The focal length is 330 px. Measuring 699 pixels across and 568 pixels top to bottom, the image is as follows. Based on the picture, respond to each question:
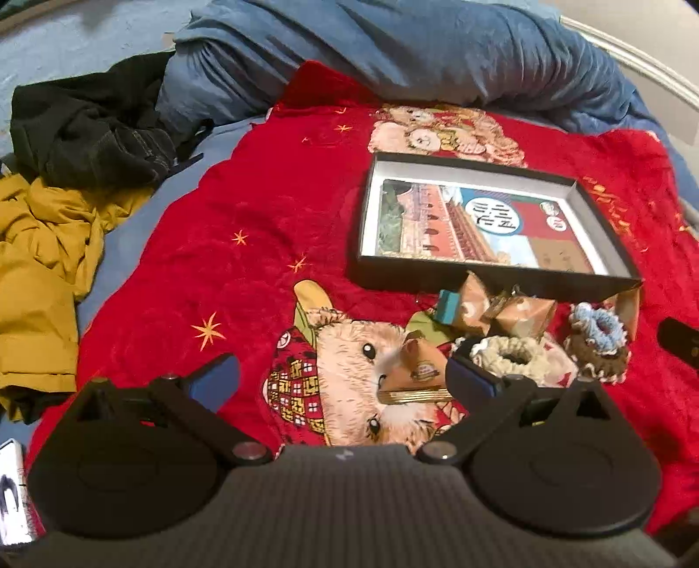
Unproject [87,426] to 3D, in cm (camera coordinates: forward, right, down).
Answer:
(5.5, -6.3, 3.7)

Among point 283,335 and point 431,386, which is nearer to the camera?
point 431,386

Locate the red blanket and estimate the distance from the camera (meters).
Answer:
[261, 209], 0.367 meters

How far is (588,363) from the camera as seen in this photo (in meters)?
0.208

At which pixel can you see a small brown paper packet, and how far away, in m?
(415,369), 0.212 m

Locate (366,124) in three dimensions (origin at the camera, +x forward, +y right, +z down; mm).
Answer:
(570, 40, -289)

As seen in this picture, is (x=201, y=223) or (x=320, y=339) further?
(x=201, y=223)

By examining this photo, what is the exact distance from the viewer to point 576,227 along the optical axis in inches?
14.19

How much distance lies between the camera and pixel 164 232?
0.335 m

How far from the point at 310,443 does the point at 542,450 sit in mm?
185

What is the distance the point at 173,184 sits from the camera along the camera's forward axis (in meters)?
0.468

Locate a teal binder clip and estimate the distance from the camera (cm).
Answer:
[447, 306], 26.1 cm

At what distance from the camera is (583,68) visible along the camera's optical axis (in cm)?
50.4

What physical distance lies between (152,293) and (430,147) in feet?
1.556

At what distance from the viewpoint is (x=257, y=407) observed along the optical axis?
217mm

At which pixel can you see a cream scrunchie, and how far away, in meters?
(509, 356), 0.223 meters

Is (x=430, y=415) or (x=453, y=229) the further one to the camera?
(x=453, y=229)

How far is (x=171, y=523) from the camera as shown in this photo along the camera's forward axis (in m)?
0.036

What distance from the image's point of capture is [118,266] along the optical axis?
342 mm

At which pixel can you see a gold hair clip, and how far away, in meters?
[415,396], 0.223 meters

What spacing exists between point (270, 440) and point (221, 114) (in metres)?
0.662

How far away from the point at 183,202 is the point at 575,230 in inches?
20.56
